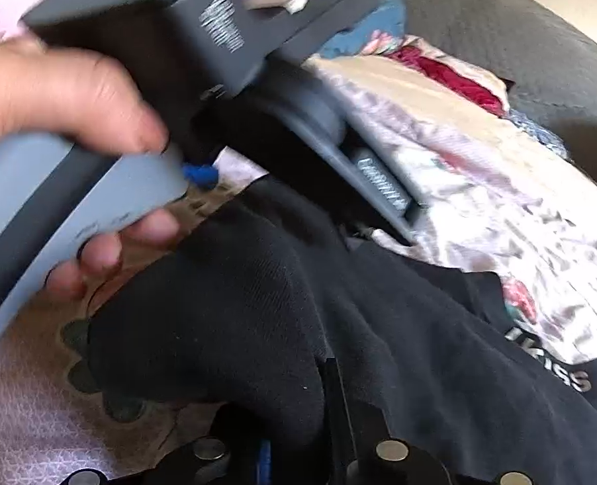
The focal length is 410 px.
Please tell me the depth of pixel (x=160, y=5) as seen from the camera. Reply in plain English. The distance between the lens and pixel (x=160, y=5) is 6.8 cm.
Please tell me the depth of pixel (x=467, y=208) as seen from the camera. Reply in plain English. The distance between the lens and pixel (x=467, y=208) is 43.5 cm.
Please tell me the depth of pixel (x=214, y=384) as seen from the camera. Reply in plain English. The distance between the lens and pixel (x=214, y=384) is 8.7 cm.
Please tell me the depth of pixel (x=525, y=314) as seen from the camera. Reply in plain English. The distance between the lens and pixel (x=525, y=314) is 31.2 cm.
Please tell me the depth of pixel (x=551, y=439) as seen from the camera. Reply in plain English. The distance between the lens and pixel (x=551, y=439) is 16.8 cm.
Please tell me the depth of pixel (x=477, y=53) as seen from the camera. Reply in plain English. The distance between the lens and pixel (x=477, y=53) is 161.5 cm.
